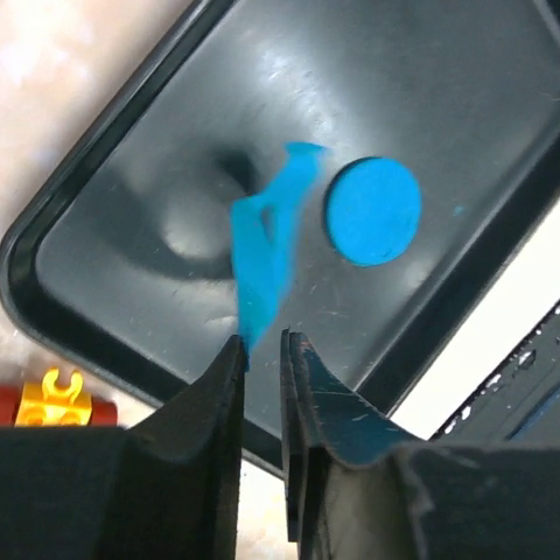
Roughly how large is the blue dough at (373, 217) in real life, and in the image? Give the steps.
Real size: about 6.4 cm
Edge pixels: (373, 158), (373, 265)
Size in pixels = 265 - 158 = 107 px
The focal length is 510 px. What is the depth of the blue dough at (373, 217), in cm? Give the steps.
Distance = focal length * real size / size in pixels = 510 * 6.4 / 107 = 30.5 cm
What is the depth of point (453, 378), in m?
0.37
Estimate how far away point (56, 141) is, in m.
0.23
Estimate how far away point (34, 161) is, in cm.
23.0
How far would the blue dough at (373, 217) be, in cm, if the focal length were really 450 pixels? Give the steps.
Distance = focal length * real size / size in pixels = 450 * 6.4 / 107 = 26.9 cm
